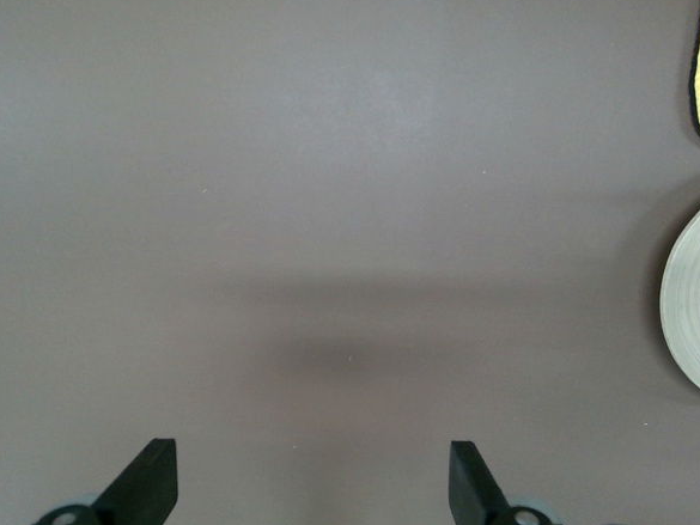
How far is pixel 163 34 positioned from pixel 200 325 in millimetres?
356

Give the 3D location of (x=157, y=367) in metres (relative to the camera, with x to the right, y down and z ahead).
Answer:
(-0.259, 0.142, 0.615)

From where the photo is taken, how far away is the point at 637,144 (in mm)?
532

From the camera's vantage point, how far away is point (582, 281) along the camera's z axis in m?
0.561

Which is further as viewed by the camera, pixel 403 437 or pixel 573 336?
pixel 403 437

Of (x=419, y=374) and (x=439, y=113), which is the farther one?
(x=419, y=374)

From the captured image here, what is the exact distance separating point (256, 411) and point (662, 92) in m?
0.622

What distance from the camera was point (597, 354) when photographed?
1.881 feet

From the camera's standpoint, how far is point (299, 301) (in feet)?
1.928

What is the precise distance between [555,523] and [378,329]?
358 mm

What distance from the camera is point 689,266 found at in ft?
1.723

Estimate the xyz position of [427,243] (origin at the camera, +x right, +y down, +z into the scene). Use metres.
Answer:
(0.094, -0.023, 0.565)

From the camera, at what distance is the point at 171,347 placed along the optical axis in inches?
23.98

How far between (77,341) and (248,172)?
1.086 ft

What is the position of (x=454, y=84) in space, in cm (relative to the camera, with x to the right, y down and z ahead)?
(11.9, -20.3, 53.3)

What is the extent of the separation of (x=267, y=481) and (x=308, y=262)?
0.316 metres

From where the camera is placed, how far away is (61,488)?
0.657 m

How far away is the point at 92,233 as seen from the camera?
59.0 centimetres

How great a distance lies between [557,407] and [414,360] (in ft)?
0.627

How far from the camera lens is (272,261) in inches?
22.88

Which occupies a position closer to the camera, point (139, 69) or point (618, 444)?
point (139, 69)
